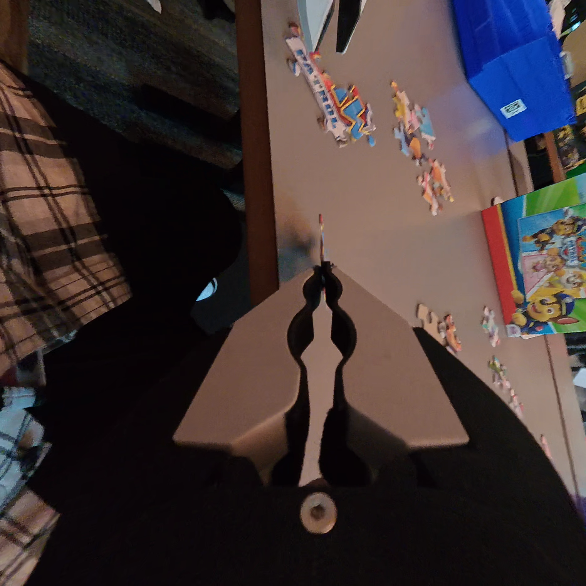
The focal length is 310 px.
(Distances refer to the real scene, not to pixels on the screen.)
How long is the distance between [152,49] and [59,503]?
1.17 meters

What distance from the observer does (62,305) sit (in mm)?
208

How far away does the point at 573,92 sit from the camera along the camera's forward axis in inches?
59.33

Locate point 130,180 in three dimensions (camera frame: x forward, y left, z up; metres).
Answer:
(0.277, 0.133, 0.094)

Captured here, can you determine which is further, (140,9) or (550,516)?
(140,9)

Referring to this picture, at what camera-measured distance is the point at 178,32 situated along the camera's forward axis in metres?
1.03

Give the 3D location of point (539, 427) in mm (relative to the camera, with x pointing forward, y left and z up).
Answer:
(406, -356, -193)

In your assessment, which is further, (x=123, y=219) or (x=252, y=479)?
(x=123, y=219)

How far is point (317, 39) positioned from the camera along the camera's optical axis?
0.18 m

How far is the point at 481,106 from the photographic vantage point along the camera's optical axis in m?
0.51

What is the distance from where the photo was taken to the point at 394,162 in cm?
28.1

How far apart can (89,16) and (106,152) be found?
0.93 meters

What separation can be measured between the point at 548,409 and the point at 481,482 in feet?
1.86

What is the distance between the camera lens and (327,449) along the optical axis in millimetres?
170

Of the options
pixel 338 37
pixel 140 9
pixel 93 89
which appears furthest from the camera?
pixel 140 9

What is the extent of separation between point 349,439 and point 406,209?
252 millimetres

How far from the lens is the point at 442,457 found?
58 millimetres

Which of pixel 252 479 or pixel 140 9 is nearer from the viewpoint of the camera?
pixel 252 479

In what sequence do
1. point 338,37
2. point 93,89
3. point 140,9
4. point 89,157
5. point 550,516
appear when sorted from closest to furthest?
point 550,516
point 338,37
point 89,157
point 93,89
point 140,9

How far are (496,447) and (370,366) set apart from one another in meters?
0.03

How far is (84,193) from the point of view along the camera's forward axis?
9.44 inches

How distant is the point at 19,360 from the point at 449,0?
0.73 metres

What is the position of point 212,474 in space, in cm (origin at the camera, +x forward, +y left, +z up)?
(6.0, 1.4, -3.4)
